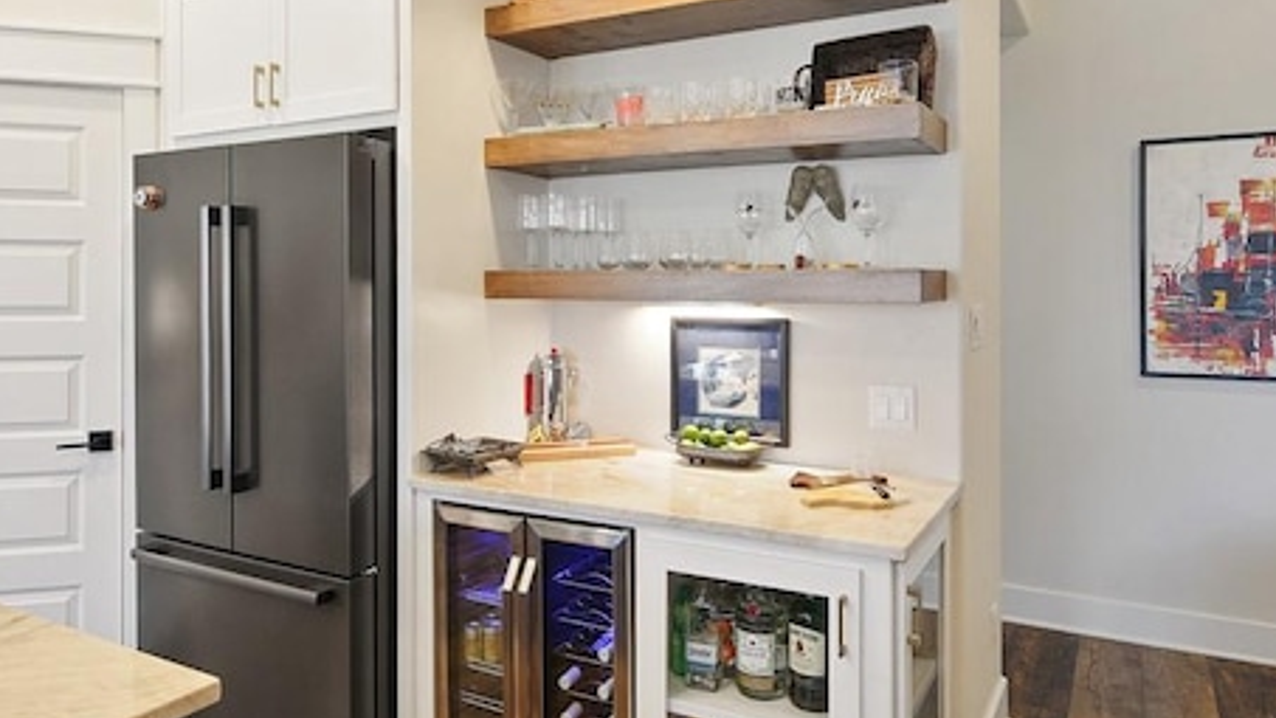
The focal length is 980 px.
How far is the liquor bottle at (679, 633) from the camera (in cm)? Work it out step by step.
Endpoints: (682, 575), (673, 676)
Actual size ~ 24.0 cm
Size in pixels = sqrt((682 - 673)**2 + (676 - 575)**2) = 101 px
Depth = focal length * actual size / size in pixels = 980 * 24.0 / 101 = 232.9 cm
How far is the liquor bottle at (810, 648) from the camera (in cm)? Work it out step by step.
Endpoints: (807, 597), (807, 712)
Actual size ~ 25.3 cm
Size in pixels = 712 - 597 = 115 px
Depth = focal length * actual size / size in pixels = 980 * 25.3 / 115 = 215.6 cm
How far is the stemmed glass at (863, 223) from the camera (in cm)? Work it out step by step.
Endpoints: (865, 191), (865, 265)
Actual size ~ 20.0 cm
Size in pixels = 265 - 191 = 74 px
Depth = focal length * actual size / size in pixels = 980 * 20.0 / 74 = 264.9 cm
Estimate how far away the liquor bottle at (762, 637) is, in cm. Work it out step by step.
Endpoints: (759, 589), (759, 699)
Actual size ~ 25.2 cm
Size in pixels = 699 - 589 = 110 px
Depth = focal length * actual size / size in pixels = 980 * 25.2 / 110 = 224.5 cm
